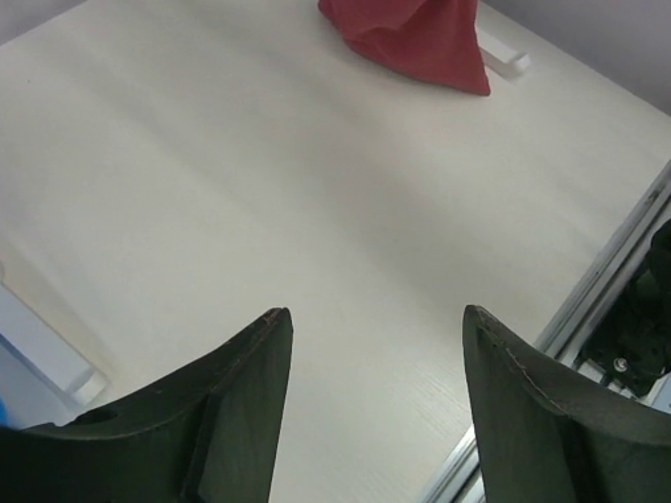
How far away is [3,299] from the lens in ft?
1.587

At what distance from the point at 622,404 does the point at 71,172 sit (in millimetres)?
603

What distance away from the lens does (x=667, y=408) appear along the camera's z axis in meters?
0.458

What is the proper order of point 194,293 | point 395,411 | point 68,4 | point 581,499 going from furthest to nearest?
point 68,4 > point 194,293 > point 395,411 > point 581,499

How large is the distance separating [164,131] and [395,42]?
0.933 feet

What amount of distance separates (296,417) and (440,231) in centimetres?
24.0

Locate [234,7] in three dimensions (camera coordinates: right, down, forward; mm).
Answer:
(-134, -327, 698)

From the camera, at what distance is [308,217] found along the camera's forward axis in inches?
21.72

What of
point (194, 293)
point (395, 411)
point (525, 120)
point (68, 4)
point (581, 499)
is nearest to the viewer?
point (581, 499)

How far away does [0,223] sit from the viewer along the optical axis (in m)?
0.542

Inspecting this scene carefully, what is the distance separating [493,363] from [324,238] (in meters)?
0.437

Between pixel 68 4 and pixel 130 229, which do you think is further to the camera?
pixel 68 4

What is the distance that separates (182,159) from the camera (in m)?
0.582

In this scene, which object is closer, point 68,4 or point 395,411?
point 395,411

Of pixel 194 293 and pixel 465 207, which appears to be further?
pixel 465 207

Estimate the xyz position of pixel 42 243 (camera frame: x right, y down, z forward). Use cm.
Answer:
(-29.1, -0.8, 53.2)

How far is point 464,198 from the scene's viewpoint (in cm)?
56.7

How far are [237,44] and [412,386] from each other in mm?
477

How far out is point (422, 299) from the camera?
0.511m

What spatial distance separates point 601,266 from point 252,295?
367mm

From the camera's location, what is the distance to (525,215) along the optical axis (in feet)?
1.833

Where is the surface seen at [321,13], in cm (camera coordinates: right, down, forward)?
(-1.8, -32.1, 69.8)

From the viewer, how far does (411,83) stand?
643mm
